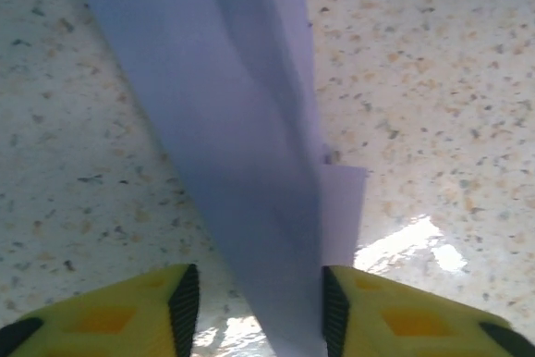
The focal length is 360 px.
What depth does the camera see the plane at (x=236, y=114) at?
Roughly 10.4 centimetres.
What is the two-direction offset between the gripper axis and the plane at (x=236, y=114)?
The offset is 0.7 centimetres left and 3.5 centimetres up.
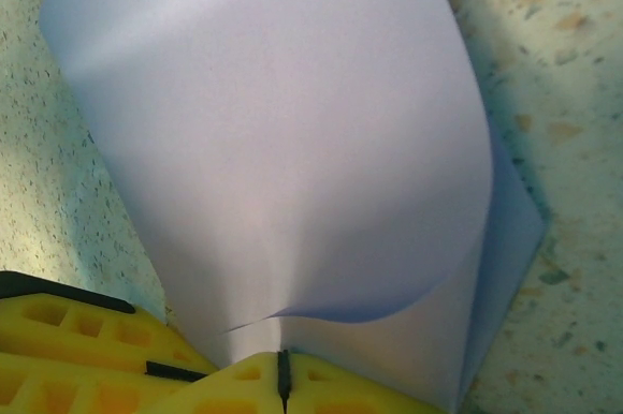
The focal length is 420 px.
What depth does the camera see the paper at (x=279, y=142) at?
Roughly 8.1 centimetres.
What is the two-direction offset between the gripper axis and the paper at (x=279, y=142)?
The offset is 0.2 centimetres left and 5.0 centimetres up.
